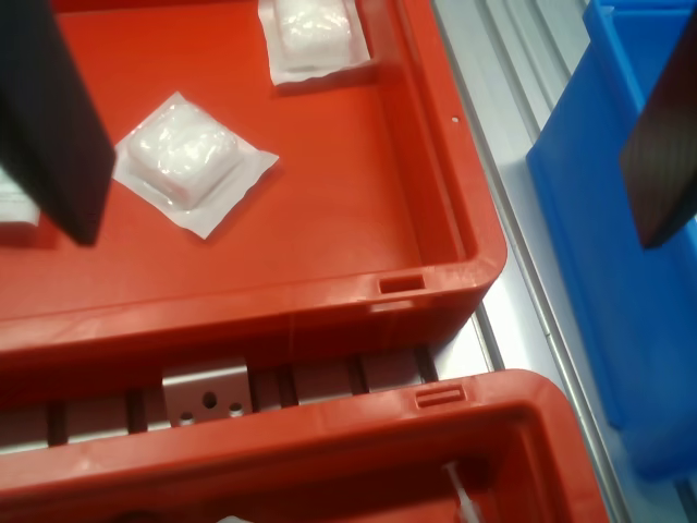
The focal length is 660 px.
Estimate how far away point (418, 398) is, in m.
0.287
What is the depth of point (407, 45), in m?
0.394
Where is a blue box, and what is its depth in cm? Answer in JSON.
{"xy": [633, 294], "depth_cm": 34.2}
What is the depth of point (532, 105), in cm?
47.2
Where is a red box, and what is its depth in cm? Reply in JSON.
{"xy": [359, 458], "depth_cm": 31.0}
